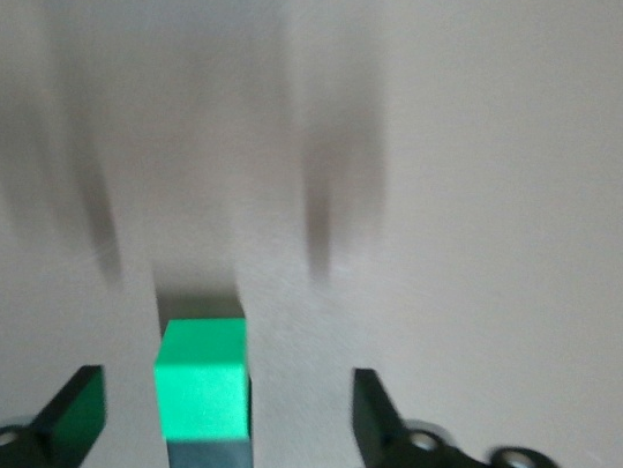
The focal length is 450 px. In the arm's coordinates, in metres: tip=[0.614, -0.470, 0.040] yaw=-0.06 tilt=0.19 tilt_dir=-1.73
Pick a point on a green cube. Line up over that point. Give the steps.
Green cube: at (201, 376)
Where the gripper would land: (229, 396)
Gap right in the image ≈ -0.010 m
Gap up in the image ≈ 0.009 m
Image right, in the arm's axes = (cos(yaw), sin(yaw)) = (cos(-0.06), sin(-0.06)) = (0.998, -0.060)
Image up, in the arm's axes = (-sin(yaw), cos(yaw)) = (0.060, 0.998)
Move = gap right × image right + gap up × image up = -0.010 × (0.998, -0.060) + 0.009 × (0.060, 0.998) = (-0.009, 0.010) m
New position = tip + move = (0.614, -0.470) + (-0.009, 0.010) = (0.605, -0.460) m
Distance to move = √((-0.009)² + 0.010²) = 0.013 m
Lined up already (within 0.02 m)? 0.013 < 0.02, so yes
